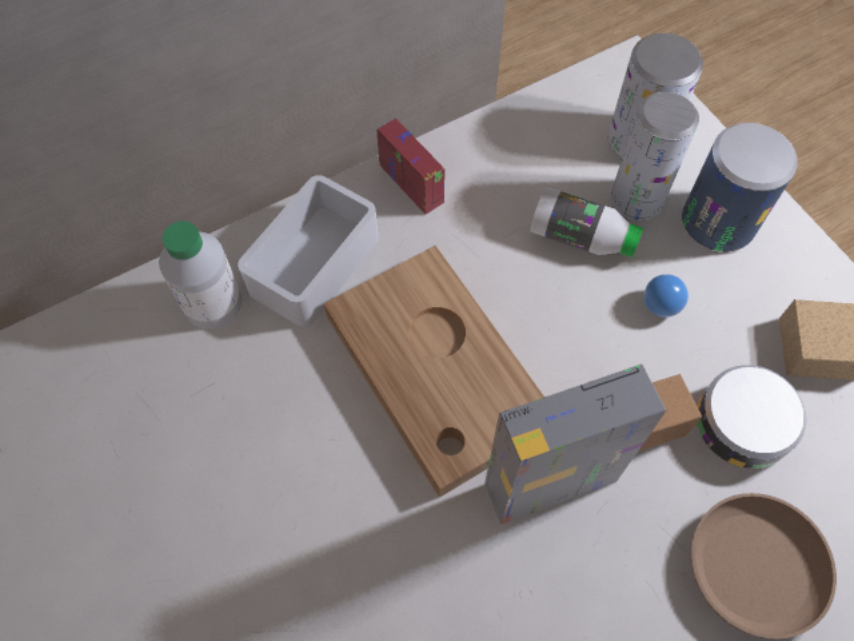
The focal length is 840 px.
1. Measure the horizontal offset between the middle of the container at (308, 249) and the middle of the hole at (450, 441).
0.23 meters
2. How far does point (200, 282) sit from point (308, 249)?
0.13 meters
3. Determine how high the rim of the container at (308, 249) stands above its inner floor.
0.04 meters
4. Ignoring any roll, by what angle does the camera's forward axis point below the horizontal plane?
63°
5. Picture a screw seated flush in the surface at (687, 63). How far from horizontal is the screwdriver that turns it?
90°
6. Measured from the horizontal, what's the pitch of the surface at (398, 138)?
1°
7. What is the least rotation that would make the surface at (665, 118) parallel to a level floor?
0°
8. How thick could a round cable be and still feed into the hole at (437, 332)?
0.05 meters
